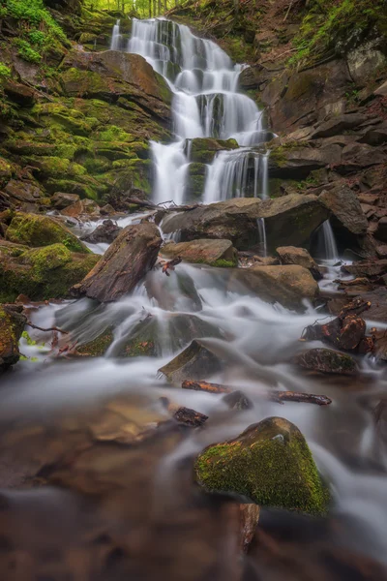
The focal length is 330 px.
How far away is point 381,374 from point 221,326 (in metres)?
2.23

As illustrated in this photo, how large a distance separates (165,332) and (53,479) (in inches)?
95.7

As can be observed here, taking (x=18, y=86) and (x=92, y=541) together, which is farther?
(x=18, y=86)

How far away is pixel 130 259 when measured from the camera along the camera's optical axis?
5.36 meters

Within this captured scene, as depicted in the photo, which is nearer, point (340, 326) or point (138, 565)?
point (138, 565)

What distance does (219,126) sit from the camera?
61.2 feet

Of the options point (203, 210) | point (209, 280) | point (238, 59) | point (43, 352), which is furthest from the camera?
point (238, 59)

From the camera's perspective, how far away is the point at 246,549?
175cm

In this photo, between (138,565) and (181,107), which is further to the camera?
(181,107)

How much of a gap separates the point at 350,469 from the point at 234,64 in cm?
2822

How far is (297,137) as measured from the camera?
1452 cm

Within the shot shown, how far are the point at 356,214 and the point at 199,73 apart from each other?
728 inches

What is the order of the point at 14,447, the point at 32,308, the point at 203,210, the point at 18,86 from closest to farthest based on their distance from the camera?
the point at 14,447
the point at 32,308
the point at 203,210
the point at 18,86

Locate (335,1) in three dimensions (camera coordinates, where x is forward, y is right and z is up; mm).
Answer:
(18219, 7849, 15993)

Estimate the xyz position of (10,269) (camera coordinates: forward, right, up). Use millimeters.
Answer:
(4957, -2762, 313)

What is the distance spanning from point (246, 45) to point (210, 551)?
1216 inches

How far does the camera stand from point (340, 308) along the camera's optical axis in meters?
5.92

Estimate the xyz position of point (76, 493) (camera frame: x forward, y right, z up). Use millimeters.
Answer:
(2100, -744, -1294)

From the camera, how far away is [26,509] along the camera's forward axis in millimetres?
1955

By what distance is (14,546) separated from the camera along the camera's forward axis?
1720 millimetres

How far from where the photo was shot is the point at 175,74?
840 inches

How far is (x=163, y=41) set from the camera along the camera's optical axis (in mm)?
23359

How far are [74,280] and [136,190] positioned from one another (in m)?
7.86
